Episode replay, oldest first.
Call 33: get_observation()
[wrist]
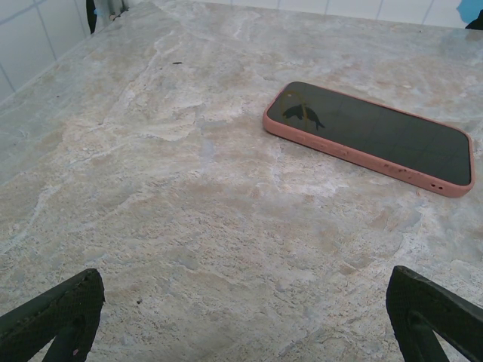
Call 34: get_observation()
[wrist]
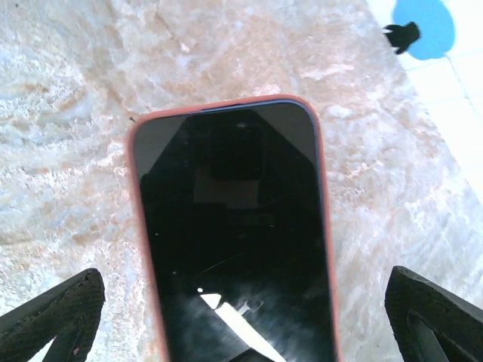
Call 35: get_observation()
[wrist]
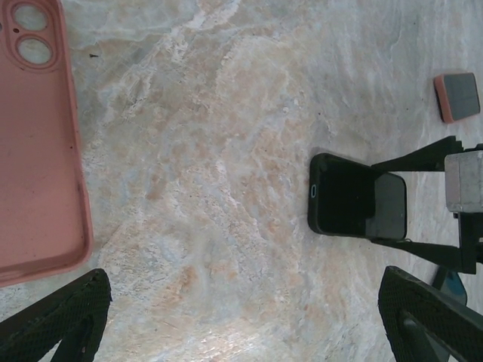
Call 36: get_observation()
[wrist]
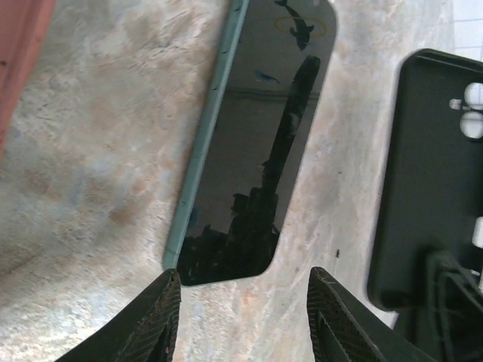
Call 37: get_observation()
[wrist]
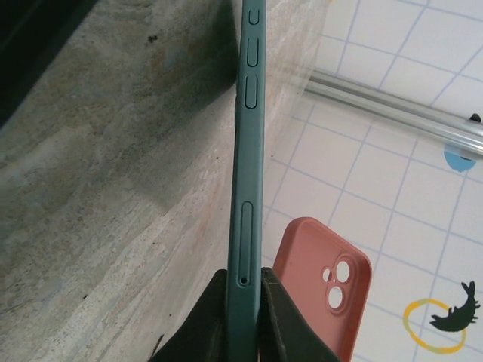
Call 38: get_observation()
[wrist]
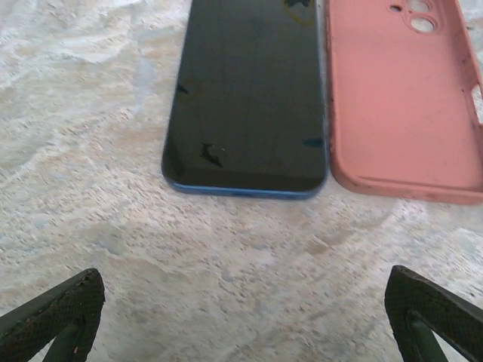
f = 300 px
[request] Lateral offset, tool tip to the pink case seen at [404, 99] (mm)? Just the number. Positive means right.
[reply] 81
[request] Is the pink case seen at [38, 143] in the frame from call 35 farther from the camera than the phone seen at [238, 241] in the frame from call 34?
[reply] yes
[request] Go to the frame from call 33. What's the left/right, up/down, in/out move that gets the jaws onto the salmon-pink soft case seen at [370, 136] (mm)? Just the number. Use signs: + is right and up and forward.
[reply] (92, 4, 135)
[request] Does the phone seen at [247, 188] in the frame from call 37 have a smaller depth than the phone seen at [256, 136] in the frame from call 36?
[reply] yes
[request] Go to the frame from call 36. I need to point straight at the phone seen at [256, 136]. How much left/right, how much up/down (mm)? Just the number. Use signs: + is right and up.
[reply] (6, 31)
